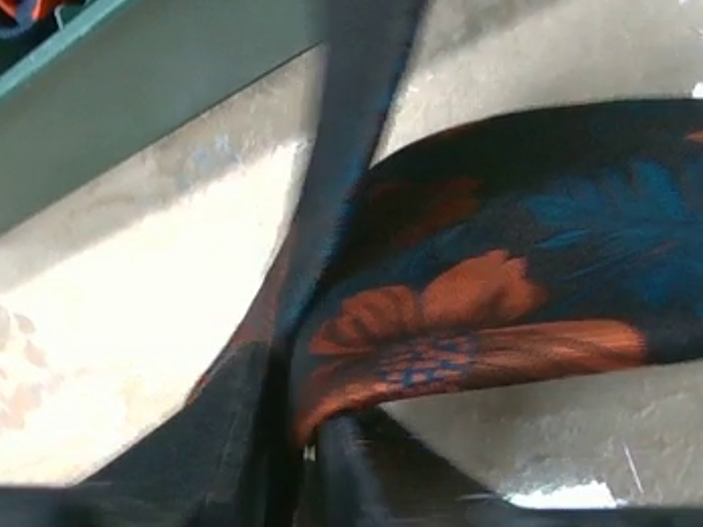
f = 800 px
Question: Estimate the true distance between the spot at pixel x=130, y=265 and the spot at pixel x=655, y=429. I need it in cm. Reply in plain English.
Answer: Estimated: 17.1 centimetres.

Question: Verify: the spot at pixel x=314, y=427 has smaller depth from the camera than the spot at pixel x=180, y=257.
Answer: Yep.

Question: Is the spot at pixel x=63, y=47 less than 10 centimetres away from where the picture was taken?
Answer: Nope.

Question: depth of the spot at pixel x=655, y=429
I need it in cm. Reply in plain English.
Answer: 18.5 centimetres, roughly.

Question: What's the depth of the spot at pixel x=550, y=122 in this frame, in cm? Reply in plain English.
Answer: It's roughly 18.6 centimetres from the lens.

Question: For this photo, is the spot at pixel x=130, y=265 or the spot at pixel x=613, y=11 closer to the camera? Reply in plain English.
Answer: I'd say the spot at pixel x=613, y=11.

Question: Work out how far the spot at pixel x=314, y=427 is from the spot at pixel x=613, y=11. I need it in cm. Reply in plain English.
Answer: ~12.8 centimetres

